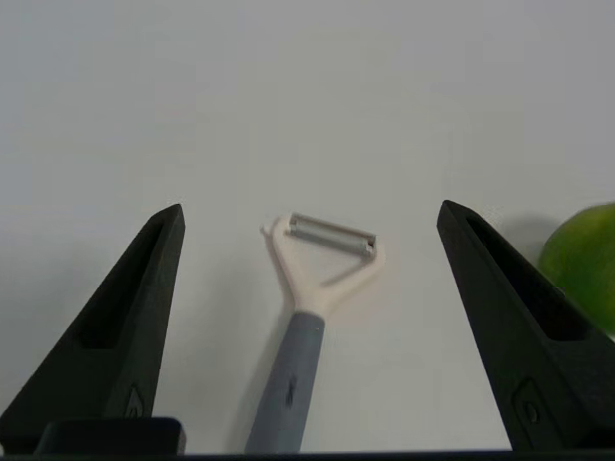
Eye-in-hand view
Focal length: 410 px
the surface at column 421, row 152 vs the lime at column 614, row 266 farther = surface at column 421, row 152
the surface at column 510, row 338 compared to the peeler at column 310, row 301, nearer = surface at column 510, row 338
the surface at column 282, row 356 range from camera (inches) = 7.8
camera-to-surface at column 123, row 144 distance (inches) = 10.3
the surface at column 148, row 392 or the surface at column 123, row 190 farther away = surface at column 123, row 190
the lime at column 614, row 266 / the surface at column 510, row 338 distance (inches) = 6.0
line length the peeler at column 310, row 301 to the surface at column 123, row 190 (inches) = 5.2
